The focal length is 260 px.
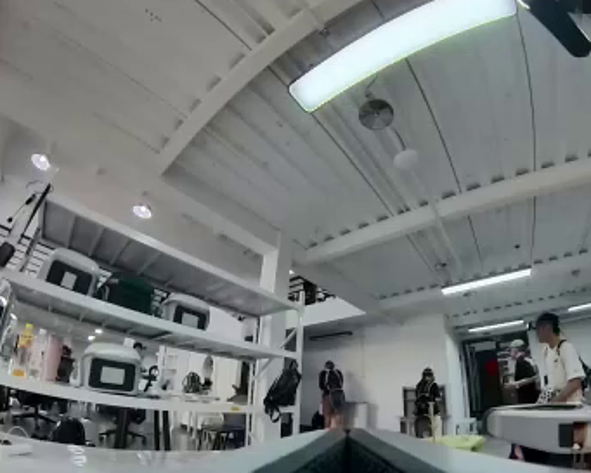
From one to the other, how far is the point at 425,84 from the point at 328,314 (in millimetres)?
4840

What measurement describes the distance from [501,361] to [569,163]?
16.264 feet

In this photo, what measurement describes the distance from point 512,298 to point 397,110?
485.3 cm

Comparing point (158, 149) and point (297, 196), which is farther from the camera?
point (297, 196)

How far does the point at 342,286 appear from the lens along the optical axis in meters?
3.90

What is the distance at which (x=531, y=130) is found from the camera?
1.65 m

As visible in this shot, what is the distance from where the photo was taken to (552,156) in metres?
1.75

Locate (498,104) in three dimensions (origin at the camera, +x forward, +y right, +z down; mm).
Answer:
(1594, 1435, -1086)

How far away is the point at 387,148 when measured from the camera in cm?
211.8

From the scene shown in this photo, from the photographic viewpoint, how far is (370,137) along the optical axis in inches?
81.30

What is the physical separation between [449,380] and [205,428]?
4.53 m

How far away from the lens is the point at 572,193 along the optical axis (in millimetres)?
1946

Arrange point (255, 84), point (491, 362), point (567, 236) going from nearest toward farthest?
point (255, 84) < point (567, 236) < point (491, 362)

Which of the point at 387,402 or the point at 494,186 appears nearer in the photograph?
the point at 494,186

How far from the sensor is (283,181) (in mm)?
2589

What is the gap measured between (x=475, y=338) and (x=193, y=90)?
685.8cm

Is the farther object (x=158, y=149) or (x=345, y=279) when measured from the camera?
(x=345, y=279)

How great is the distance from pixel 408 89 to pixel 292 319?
528.9cm

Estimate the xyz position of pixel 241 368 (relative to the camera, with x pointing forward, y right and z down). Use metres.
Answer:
(4.284, -1.028, 2.283)

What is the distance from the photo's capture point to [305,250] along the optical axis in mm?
3459

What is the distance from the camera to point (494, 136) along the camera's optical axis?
1.80 meters

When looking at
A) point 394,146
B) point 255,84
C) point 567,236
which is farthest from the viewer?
point 567,236

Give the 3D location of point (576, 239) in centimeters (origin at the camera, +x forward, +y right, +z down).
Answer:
(245.6, 383.0, -21.3)
